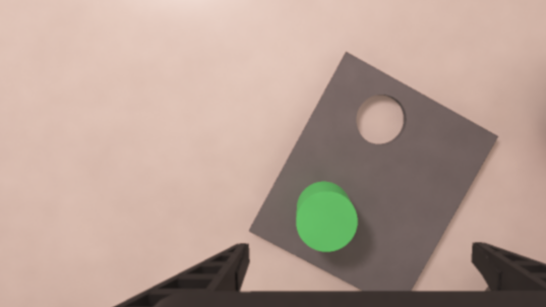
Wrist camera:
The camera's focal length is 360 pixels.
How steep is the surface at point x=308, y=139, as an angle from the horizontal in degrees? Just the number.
0

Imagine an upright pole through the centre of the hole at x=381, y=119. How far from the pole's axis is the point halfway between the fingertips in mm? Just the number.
60

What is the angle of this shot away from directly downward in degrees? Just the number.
8

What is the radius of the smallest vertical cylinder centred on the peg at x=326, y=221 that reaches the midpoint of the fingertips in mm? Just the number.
18

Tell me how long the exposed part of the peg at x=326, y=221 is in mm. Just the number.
32

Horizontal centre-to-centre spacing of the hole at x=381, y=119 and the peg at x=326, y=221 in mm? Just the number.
77

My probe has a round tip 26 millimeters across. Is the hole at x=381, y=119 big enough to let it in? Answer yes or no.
Yes.

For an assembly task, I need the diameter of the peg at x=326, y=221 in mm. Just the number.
40

